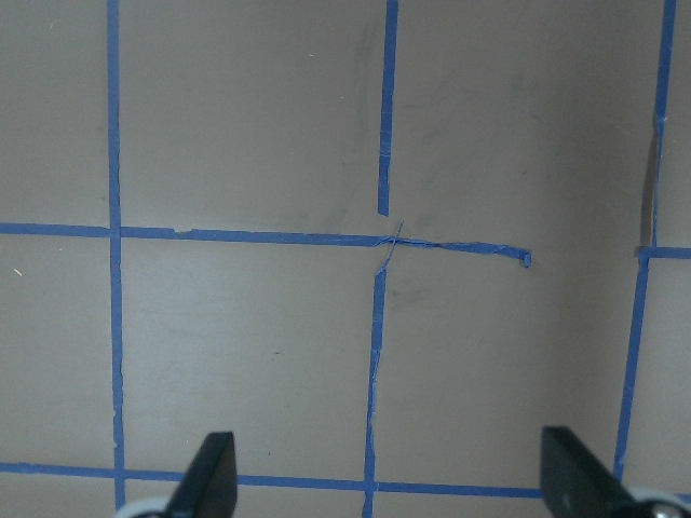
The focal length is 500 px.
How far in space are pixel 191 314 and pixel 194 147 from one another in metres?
0.15

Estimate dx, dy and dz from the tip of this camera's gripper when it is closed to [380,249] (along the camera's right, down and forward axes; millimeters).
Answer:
(18, -68, 292)

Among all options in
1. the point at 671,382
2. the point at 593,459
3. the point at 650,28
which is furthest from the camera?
the point at 671,382

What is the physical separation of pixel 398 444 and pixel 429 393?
0.190 feet

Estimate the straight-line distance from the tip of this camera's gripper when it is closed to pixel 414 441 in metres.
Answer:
0.34

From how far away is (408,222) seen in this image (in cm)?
44.8

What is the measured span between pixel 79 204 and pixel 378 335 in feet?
0.97

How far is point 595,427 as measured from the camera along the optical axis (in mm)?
469

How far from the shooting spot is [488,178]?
1.448ft

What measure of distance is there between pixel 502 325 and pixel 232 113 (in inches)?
12.11

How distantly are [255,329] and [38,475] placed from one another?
10.42 inches

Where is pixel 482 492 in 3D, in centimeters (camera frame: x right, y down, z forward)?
(13.0, 22.3, 48.1)

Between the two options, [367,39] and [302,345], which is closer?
[367,39]

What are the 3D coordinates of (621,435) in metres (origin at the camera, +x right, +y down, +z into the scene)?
(0.258, 0.164, 0.470)

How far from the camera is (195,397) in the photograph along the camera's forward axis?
0.47 metres

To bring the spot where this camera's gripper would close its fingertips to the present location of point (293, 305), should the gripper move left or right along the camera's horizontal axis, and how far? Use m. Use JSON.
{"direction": "left", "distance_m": 0.062}

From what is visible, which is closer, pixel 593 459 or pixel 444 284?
pixel 593 459

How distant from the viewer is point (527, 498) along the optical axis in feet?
1.58

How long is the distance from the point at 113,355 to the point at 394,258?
0.28m

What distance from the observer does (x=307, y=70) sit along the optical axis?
1.420 ft

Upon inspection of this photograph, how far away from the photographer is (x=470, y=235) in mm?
448

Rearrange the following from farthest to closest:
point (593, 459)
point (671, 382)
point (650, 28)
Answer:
point (671, 382), point (650, 28), point (593, 459)

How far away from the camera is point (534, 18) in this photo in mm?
422

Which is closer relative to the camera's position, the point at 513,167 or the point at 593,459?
the point at 593,459

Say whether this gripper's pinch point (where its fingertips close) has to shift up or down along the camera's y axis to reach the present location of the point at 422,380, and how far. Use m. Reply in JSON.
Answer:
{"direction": "down", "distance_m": 0.054}

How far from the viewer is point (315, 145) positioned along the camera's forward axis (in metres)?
0.44

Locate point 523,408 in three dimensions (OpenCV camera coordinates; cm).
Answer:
(16.5, 13.8, 46.9)
